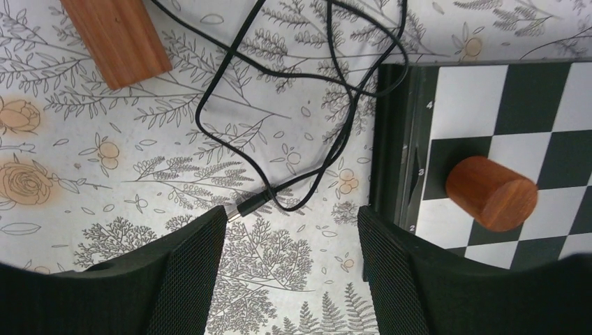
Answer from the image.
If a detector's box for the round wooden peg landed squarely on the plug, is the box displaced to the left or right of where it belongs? left
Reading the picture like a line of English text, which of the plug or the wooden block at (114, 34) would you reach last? the plug
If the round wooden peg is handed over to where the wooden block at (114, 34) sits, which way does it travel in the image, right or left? left
